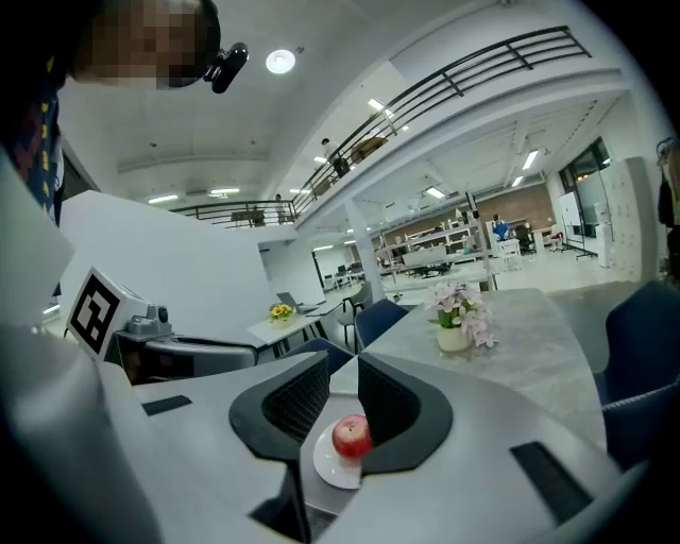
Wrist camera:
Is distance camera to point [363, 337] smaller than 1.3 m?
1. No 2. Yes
2
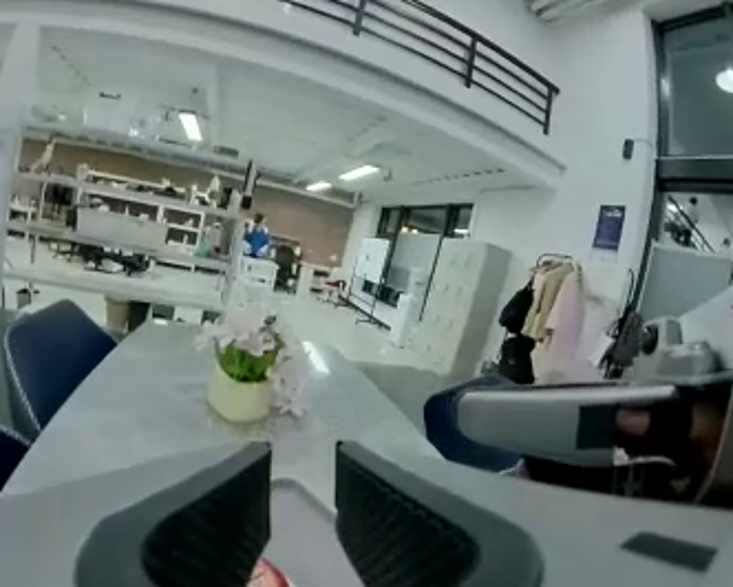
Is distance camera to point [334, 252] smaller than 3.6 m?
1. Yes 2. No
2
